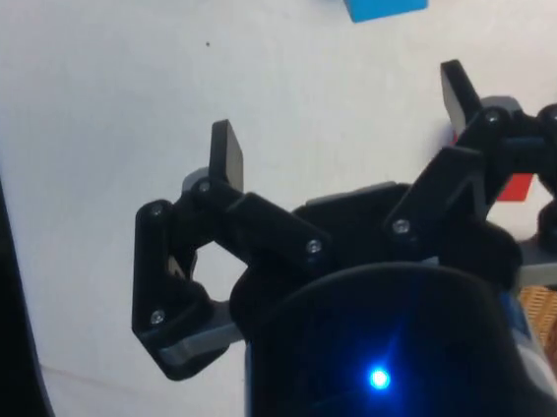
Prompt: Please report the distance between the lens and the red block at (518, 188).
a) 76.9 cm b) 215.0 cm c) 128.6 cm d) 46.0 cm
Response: d)

